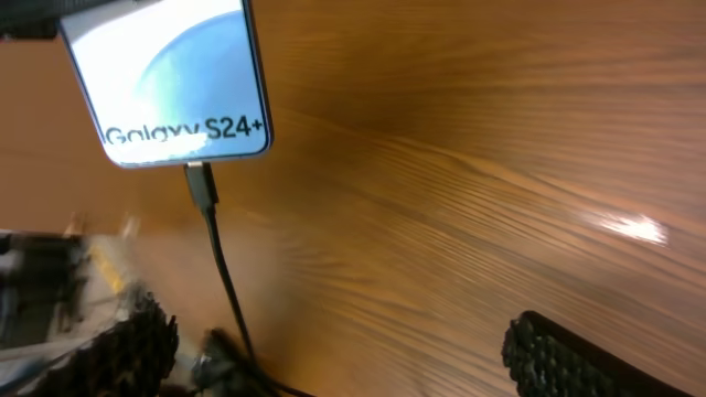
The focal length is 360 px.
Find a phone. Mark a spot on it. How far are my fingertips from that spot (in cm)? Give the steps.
Where the fingertips would meet: pixel (348, 328), depth ≈ 9.5 cm
Phone: pixel (166, 54), depth ≈ 14.1 cm
Ahead = object depth - fingertip depth = 14.1 - 9.5 = 4.6 cm
Right of the fingertips ≈ -7.3 cm
Down from the fingertips ≈ -9.1 cm
Total distance = √(ahead² + right² + down²) = √(4.6² + (-7.3)² + (-9.1)²) = 12.5 cm
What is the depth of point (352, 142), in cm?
45.5
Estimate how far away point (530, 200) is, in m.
0.32
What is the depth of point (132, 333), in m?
0.08
